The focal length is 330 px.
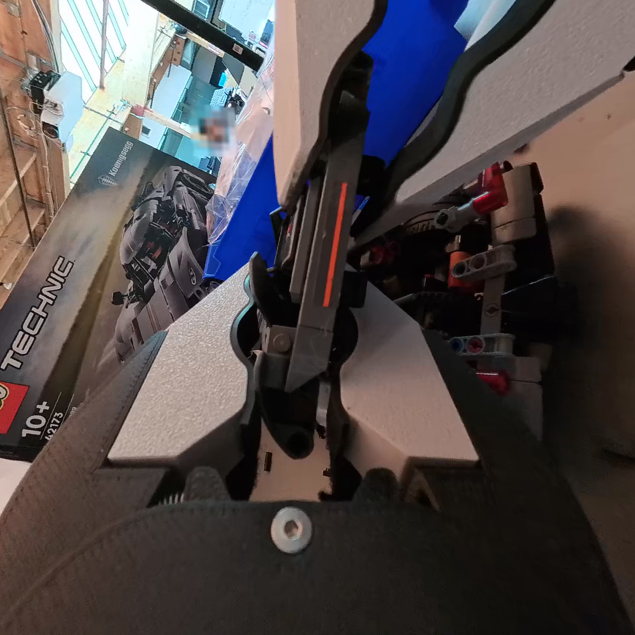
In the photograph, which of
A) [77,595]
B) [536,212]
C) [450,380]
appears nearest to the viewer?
[77,595]

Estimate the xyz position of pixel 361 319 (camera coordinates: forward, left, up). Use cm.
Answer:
(9.9, -1.2, 0.0)

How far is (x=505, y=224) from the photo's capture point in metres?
0.127

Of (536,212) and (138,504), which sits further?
(536,212)

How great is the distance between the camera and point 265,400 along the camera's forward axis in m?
0.079

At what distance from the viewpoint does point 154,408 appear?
2.77 inches

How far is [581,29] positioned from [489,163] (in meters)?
0.025

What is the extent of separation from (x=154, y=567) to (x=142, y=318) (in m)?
0.349

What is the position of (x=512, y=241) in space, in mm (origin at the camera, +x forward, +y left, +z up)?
(125, -69, 28)

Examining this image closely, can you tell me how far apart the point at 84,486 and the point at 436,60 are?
296 mm

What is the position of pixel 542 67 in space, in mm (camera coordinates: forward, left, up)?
(62, -41, 46)

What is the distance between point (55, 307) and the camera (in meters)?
0.309

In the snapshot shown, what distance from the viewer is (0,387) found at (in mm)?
269

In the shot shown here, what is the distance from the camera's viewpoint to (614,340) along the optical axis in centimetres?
12.4

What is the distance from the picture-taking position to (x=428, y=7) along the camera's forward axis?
20.3cm

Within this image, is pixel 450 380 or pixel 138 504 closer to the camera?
pixel 138 504

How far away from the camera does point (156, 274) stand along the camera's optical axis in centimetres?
37.3

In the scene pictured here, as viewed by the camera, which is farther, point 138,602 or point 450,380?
point 450,380

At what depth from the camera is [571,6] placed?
0.056 meters

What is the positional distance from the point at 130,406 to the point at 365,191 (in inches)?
3.11

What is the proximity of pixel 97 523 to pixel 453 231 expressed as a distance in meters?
0.141

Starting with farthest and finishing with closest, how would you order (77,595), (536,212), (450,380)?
1. (536,212)
2. (450,380)
3. (77,595)

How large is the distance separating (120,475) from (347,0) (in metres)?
0.095
